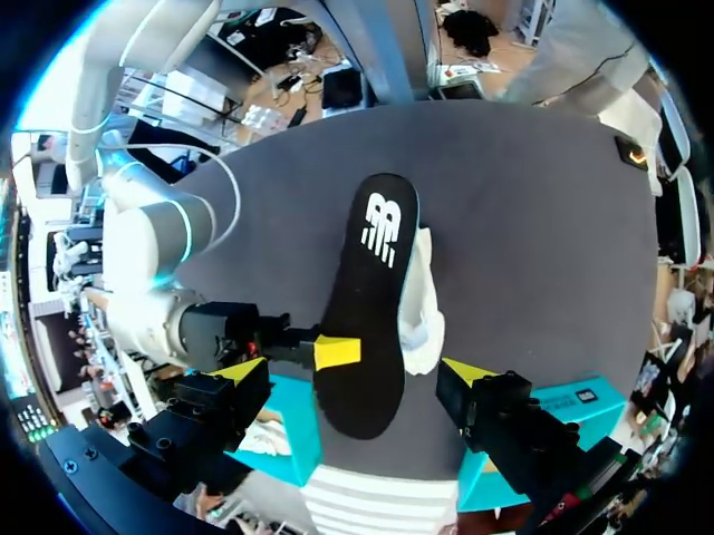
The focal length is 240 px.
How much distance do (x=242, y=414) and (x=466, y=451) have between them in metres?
0.62

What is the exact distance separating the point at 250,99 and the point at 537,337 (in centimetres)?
230.3

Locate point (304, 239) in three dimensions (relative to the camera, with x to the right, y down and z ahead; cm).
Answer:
(-11.3, -7.6, 51.5)

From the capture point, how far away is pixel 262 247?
55.4 cm

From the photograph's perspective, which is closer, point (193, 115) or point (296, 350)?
point (296, 350)

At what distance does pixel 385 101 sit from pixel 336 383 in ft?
3.35

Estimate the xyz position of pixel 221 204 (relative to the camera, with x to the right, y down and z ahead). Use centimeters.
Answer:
(-39.2, -20.2, 59.4)

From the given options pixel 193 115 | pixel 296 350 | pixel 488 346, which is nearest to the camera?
pixel 296 350

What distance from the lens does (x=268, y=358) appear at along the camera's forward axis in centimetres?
19.5

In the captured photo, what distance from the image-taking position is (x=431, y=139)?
410mm

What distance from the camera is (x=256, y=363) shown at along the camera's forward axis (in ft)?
0.30

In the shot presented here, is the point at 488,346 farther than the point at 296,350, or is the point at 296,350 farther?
the point at 488,346

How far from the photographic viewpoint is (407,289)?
36.7cm

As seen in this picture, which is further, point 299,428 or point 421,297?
point 299,428

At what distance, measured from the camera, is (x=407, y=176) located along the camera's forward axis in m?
0.43

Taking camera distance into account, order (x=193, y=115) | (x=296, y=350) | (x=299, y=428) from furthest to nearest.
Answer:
(x=193, y=115) → (x=299, y=428) → (x=296, y=350)

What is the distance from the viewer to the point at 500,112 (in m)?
0.35

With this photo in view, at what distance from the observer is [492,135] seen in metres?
0.37

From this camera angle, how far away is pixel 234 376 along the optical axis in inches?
3.07

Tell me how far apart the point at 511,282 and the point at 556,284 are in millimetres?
112

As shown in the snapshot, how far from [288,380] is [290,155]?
1.848 feet

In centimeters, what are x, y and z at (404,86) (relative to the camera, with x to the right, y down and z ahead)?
(17.7, -66.8, 63.5)

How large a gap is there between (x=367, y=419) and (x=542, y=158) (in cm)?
55.9
